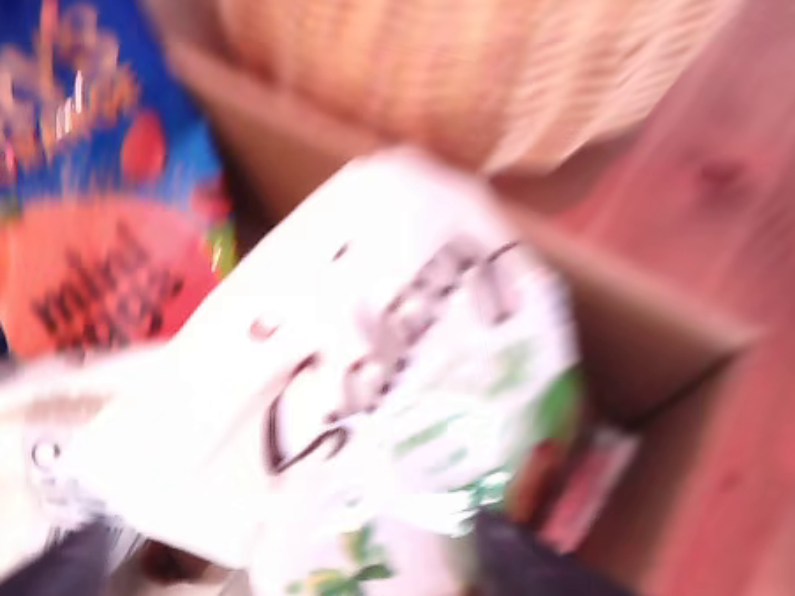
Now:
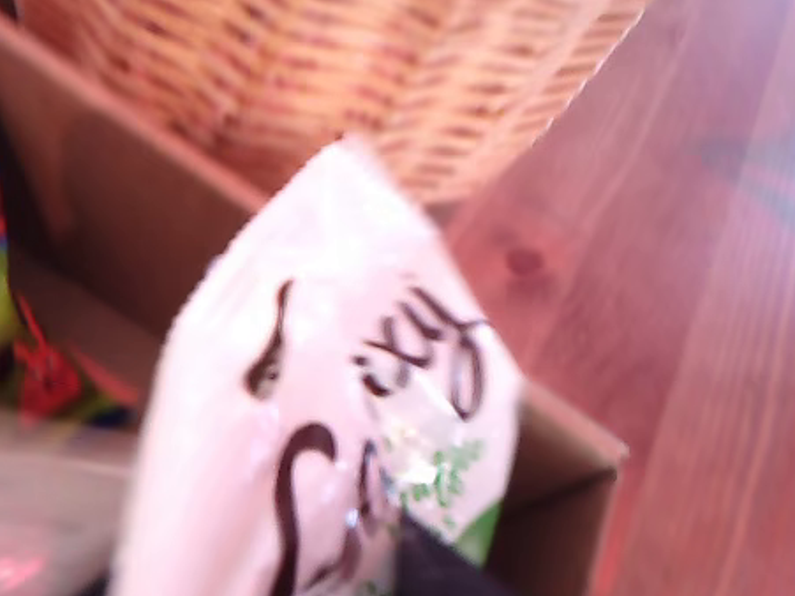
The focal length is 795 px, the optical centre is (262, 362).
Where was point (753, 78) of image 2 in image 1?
out of view
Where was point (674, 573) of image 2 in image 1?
out of view
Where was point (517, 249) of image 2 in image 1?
[715, 160]
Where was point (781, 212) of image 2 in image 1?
out of view
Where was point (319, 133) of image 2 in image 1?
[471, 95]
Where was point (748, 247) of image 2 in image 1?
out of view
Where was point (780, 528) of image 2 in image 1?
out of view
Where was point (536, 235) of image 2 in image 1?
[735, 145]
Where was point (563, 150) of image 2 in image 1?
[769, 56]
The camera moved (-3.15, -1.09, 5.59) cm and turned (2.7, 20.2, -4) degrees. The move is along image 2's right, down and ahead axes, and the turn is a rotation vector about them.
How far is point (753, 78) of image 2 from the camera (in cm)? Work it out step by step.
Match in image 1: out of view, so can't triangulate
Estimated depth ≈ 37.1 cm
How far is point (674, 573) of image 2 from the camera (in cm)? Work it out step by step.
Match in image 1: out of view, so can't triangulate
Estimated depth ≈ 23.9 cm
